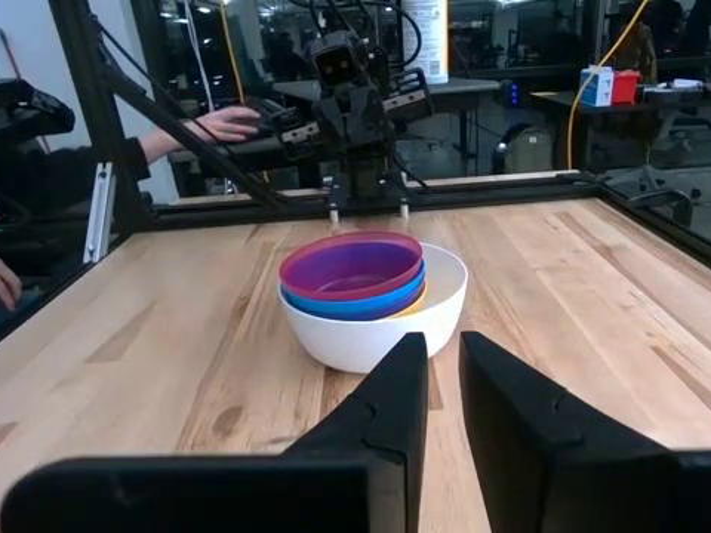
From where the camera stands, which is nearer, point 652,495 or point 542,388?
point 652,495

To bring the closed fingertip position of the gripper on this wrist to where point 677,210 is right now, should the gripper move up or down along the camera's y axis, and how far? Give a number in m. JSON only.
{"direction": "up", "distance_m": 0.094}

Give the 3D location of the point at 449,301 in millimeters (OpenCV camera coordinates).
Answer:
(68, 25, 342)

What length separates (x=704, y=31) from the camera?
2.909 metres

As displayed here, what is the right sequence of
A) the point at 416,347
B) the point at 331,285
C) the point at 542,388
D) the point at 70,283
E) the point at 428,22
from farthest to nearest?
the point at 428,22, the point at 70,283, the point at 331,285, the point at 416,347, the point at 542,388

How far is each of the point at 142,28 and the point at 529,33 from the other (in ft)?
8.611

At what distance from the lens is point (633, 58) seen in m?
2.466

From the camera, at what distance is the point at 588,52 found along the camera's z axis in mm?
3191

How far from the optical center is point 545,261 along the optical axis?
0.540 metres

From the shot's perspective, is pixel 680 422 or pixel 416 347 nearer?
pixel 416 347

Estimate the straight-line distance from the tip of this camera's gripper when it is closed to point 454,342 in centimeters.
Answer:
30.6

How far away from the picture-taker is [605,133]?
10.444ft

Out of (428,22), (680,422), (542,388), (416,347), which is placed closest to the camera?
(542,388)

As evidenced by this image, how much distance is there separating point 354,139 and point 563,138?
9.706ft

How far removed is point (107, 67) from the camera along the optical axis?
66.1 centimetres

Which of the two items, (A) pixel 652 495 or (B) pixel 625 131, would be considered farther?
(B) pixel 625 131

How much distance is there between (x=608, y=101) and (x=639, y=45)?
1.462 feet

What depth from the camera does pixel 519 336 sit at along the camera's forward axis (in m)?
0.406

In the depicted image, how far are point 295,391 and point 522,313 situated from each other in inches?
8.62

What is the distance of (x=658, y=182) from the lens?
325.1 centimetres

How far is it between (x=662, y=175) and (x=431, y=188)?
3.313m

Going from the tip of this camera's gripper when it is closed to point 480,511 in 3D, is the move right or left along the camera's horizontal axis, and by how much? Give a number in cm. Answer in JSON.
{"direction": "right", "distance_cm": 4.7}

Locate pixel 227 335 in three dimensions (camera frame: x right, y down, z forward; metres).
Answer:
(-0.116, 0.063, 0.455)

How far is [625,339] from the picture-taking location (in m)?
0.385

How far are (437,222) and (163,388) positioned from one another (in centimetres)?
43.5

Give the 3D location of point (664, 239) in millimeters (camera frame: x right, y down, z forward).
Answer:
(388, -35, 567)

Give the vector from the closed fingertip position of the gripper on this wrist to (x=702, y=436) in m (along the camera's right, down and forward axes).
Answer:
(0.198, 0.089, 0.175)
